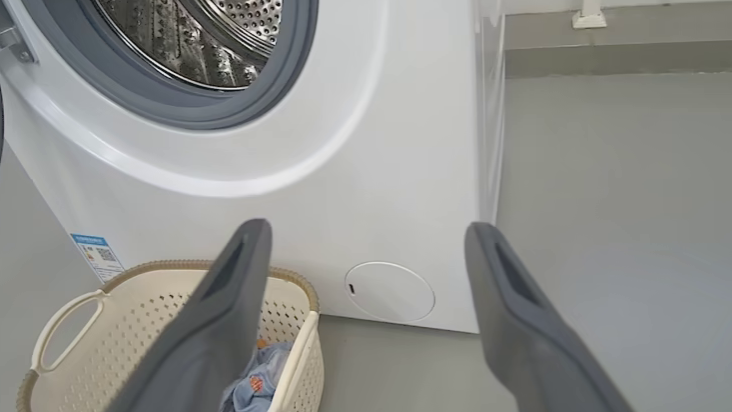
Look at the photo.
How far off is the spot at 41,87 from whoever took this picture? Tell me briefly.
About 52.6 cm.
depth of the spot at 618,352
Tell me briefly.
About 55.6 cm from the camera.
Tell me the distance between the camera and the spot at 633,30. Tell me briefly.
I'd estimate 103.1 cm.
